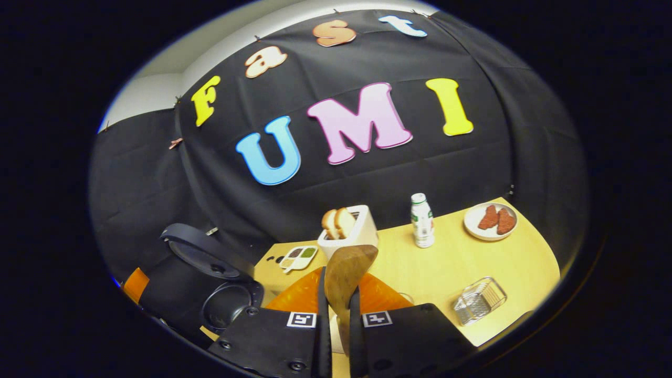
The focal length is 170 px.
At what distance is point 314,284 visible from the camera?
0.328 feet

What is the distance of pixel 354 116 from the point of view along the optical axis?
63.2 cm

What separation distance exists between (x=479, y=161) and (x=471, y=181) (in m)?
0.124

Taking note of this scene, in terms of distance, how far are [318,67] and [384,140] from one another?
0.494 metres

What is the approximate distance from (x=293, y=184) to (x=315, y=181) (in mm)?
109

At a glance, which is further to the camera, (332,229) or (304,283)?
(332,229)

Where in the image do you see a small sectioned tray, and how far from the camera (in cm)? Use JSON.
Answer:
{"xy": [298, 258], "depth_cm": 65.1}

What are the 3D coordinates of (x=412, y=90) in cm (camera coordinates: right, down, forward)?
(32.5, -50.5, 55.1)

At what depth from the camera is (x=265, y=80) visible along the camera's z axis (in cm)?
60.0

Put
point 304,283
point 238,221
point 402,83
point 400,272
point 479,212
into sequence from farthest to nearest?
point 238,221, point 402,83, point 479,212, point 400,272, point 304,283

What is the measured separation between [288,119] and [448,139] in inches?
28.51

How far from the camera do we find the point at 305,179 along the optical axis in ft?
2.472

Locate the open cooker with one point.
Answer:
(227, 305)

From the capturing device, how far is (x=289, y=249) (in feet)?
2.574

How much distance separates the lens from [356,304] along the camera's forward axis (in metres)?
0.077

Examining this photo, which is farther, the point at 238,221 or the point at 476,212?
the point at 238,221

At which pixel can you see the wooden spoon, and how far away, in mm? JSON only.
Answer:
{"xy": [349, 268], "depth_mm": 84}

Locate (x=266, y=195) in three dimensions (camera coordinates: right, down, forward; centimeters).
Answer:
(-36.1, 1.1, 80.7)

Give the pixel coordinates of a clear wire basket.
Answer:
[479,300]

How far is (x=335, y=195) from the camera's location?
30.06 inches

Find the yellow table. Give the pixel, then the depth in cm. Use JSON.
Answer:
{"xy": [446, 268], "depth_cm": 36.2}

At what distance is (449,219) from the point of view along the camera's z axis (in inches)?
22.22

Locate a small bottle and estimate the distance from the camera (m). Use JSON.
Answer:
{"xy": [421, 220], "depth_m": 0.453}
